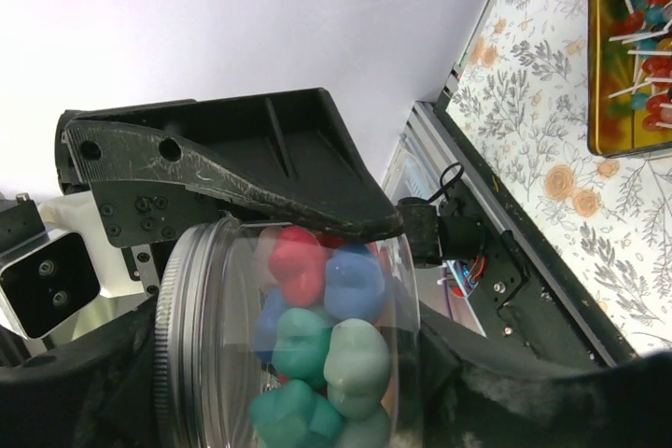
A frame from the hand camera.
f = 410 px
Which way is the gold tray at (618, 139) from the fingertips, left or right, and how far, in mm?
284 mm right

Check the distance from my fingertips to the jar. Answer in mm.
47 mm

